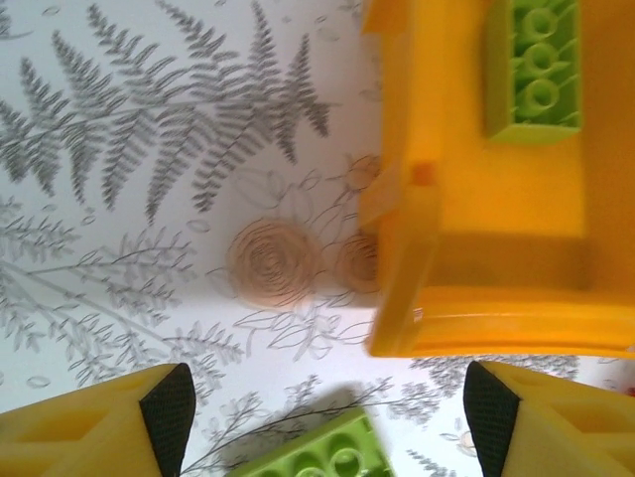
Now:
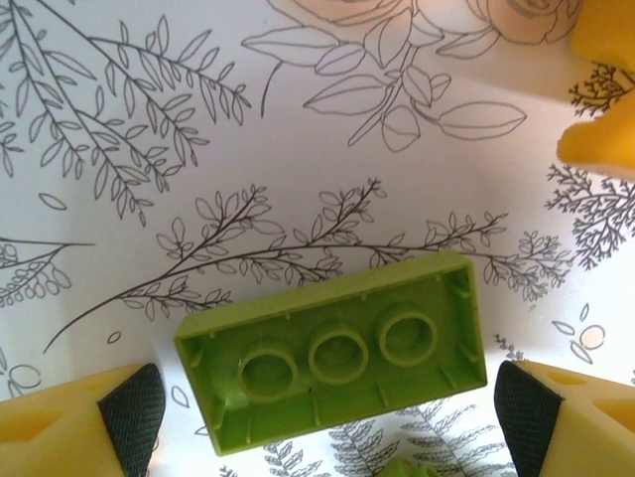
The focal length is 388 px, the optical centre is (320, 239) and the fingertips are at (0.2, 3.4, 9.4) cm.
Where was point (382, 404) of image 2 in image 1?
out of view
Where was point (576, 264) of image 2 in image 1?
[443, 396]
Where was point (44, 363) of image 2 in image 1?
out of view
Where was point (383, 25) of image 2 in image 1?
[299, 301]
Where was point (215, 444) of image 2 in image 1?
out of view
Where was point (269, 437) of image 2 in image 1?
out of view
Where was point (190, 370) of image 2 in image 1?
out of view
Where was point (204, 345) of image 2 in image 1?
out of view
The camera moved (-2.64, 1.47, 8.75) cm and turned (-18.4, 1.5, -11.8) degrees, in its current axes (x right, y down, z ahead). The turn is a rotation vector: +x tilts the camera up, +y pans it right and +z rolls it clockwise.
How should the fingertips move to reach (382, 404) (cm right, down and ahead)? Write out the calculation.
Same point in image 1: out of view, so can't triangulate
Depth ≈ 9.1 cm
Right of the camera = (x - centre x) * depth / focal length = (382 - 320) * 9.1 / 388 = 1.5 cm
Down from the camera = (y - centre y) * depth / focal length = (404 - 239) * 9.1 / 388 = 3.9 cm
From the fingertips = (right, down, depth) - fingertips = (1.5, 3.9, 9.1) - (0.2, 3.4, 9.4) = (1.3, 0.5, -0.3) cm
Between the fingers? yes
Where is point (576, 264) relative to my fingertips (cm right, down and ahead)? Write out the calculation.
Same point in image 1: (443, 396)
Lens distortion: small
Without the rotation = (443, 396) rotated by (18.4, -1.5, 11.8) degrees = (403, 282)
Disparity in x = 403 - 576 = -173 px
Pixels from centre = 403 - 320 = 83 px
Depth = (focal length * move right - pixels from centre * move ahead) / disparity = (388 * (-2.64) - 83 * 8.75) / (-173) = (-1024.32 - 726.25) / (-173) = -1750.57 / (-173) = 10.1 cm
Right of the camera = (x - centre x) * depth / focal length = (576 - 320) * 10.1 / 388 = 6.7 cm
Down from the camera = (y - centre y) * depth / focal length = (264 - 239) * 10.1 / 388 = 0.7 cm
From the fingertips = (right, down, depth) - fingertips = (6.7, 0.7, 10.1) - (0.2, 3.4, 9.4) = (6.5, -2.7, 0.7) cm
Between the fingers? no
